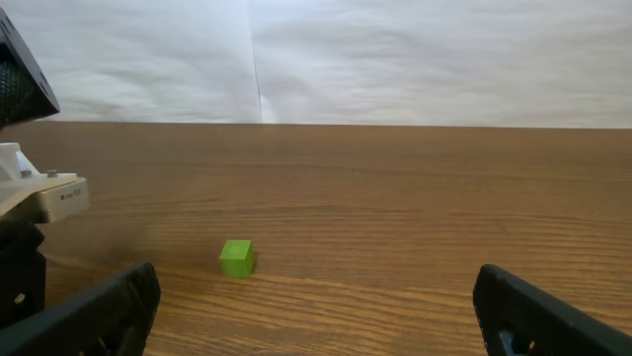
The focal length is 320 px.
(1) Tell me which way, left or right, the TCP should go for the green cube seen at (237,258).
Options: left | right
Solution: left
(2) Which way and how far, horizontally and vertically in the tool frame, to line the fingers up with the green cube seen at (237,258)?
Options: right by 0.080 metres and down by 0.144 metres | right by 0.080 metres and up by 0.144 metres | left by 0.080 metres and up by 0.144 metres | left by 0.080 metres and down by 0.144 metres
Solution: left by 0.080 metres and down by 0.144 metres
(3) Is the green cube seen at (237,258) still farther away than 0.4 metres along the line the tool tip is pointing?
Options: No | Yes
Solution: No
